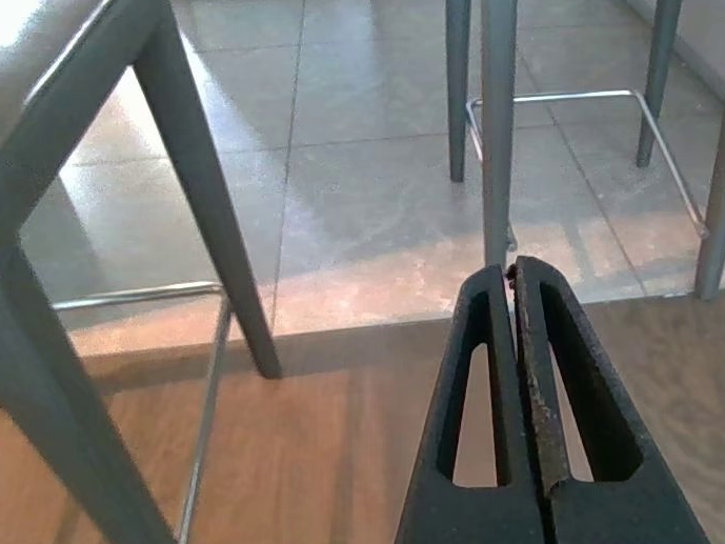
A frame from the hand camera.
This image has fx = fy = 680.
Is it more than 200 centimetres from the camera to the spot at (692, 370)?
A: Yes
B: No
B
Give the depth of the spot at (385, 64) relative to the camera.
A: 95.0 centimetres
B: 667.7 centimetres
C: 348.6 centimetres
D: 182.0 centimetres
D
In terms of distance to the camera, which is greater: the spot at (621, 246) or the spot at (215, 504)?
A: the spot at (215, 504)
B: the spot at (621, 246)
B
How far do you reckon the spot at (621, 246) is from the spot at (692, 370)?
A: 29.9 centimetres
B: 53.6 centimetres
A
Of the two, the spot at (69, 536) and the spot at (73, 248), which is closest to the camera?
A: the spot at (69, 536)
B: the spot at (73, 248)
A
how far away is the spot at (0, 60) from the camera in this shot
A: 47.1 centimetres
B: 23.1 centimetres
A
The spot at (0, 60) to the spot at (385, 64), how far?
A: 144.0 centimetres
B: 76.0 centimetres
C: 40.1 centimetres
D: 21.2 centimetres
A
